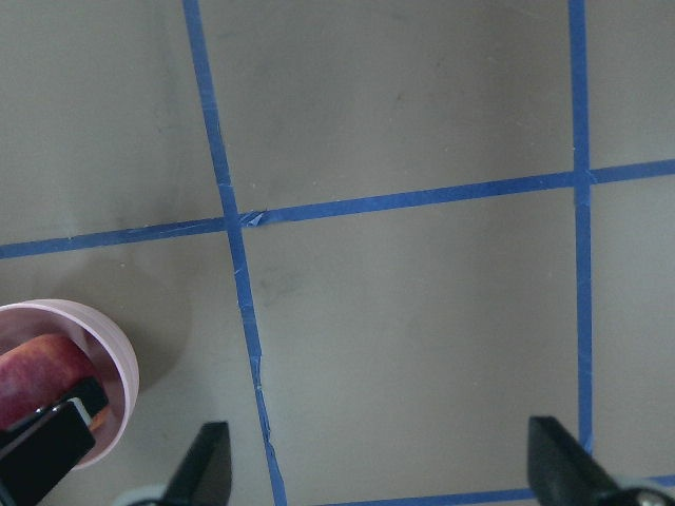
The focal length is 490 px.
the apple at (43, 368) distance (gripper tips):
23 cm
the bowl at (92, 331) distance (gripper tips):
21 cm
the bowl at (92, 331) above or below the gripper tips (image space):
above
